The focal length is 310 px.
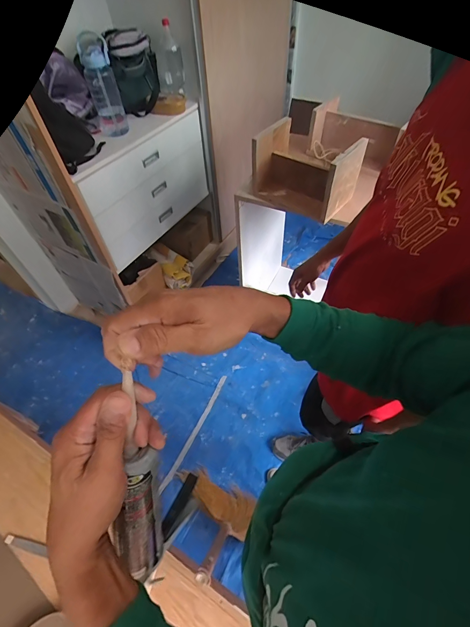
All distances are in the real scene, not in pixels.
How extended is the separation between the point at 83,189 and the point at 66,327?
34.19 inches

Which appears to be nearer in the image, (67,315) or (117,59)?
(117,59)

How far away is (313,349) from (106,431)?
22.8cm

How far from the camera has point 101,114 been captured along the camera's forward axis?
1.231 meters

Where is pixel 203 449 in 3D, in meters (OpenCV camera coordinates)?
(-0.149, 0.634, 1.433)

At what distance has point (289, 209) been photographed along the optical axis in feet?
3.561

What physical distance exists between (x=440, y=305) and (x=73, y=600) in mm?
500

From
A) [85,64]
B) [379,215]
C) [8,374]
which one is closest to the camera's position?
[379,215]

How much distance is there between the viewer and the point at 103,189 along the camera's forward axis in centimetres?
145.2

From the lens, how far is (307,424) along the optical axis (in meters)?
1.034

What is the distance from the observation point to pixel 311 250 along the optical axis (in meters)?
2.219

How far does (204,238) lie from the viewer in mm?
2046

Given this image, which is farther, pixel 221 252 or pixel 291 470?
pixel 221 252

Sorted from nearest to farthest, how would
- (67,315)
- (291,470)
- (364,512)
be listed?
(364,512)
(291,470)
(67,315)

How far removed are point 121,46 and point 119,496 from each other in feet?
5.075

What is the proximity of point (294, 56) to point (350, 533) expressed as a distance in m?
2.346

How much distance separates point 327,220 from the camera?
1.021 m

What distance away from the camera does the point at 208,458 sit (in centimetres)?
141.5

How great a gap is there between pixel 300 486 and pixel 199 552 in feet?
3.478

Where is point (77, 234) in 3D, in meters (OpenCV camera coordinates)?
(-0.639, -0.319, 1.242)

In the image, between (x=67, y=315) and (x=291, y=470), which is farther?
(x=67, y=315)

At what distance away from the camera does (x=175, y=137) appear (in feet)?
5.009

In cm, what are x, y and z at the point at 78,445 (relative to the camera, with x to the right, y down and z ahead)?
(-13.1, 11.1, 25.7)
